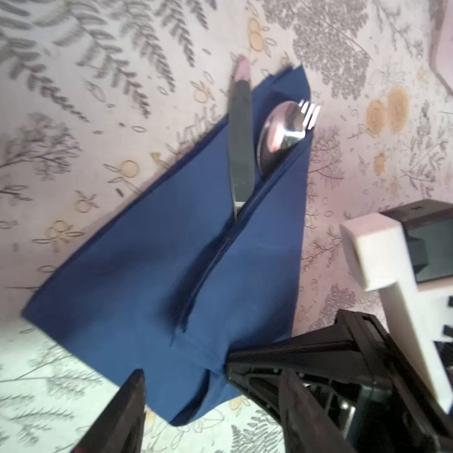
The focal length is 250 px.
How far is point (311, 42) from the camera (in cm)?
17.8
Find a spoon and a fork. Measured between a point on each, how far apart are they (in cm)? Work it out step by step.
Spoon: at (283, 131), depth ≈ 16.2 cm
Fork: at (308, 107), depth ≈ 16.9 cm
Gap in the image plane ≈ 2.6 cm
Depth gap = 16.9 - 16.2 = 0.7 cm
Distance = √(gap in the image plane² + depth gap²) = √(2.6² + 0.7²) = 2.7 cm
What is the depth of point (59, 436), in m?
0.126
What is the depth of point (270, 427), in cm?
21.0
